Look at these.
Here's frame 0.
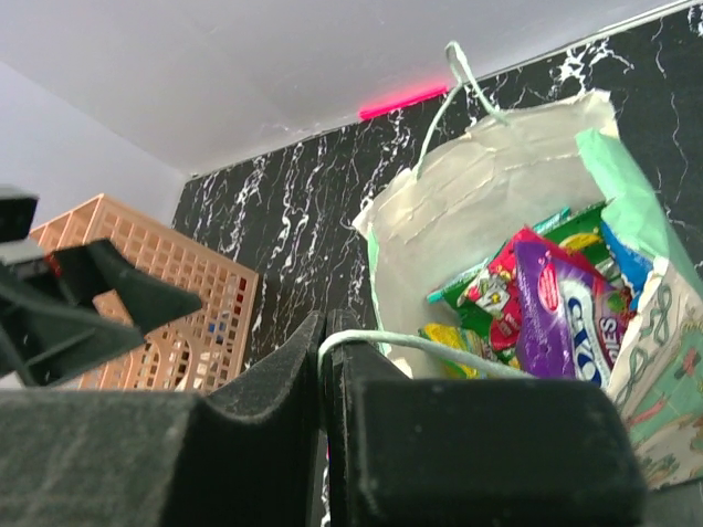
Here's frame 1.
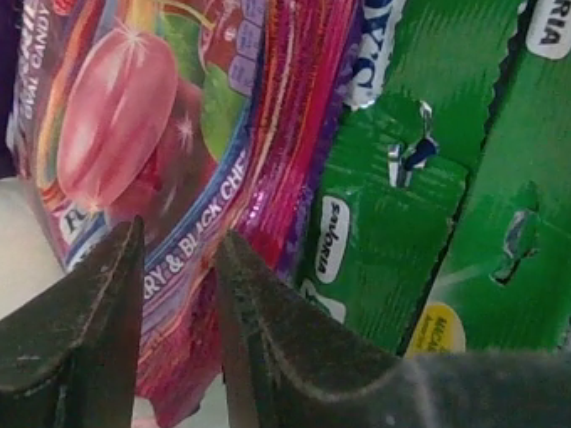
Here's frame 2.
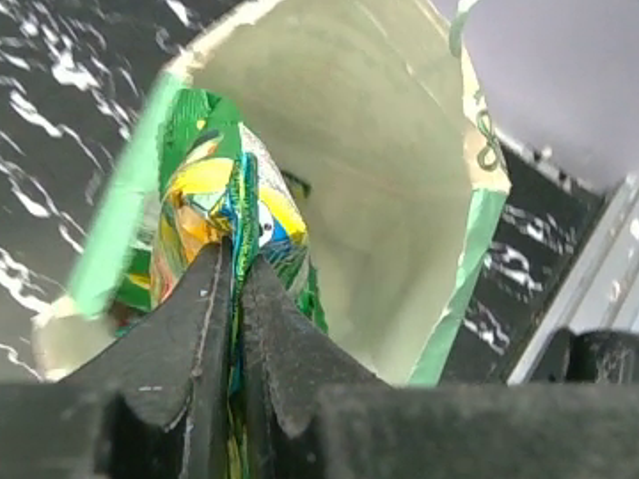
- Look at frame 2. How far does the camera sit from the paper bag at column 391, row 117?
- 32.5 centimeters.
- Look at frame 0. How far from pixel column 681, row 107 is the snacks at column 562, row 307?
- 31.3 centimeters.
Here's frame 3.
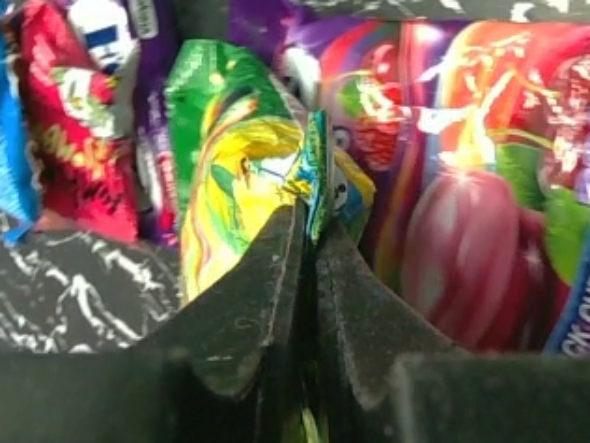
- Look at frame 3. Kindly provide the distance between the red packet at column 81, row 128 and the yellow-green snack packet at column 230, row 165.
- 16.7 centimeters.
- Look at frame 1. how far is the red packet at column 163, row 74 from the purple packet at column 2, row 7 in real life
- 9.1 centimeters.
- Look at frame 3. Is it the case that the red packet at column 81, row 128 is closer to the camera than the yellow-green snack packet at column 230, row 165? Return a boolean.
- False
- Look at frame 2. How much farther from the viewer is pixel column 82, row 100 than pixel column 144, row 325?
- 45.5 centimeters.
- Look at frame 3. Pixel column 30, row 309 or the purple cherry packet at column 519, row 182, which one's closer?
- The purple cherry packet at column 519, row 182.
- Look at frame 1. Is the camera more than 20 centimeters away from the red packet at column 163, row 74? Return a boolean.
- False
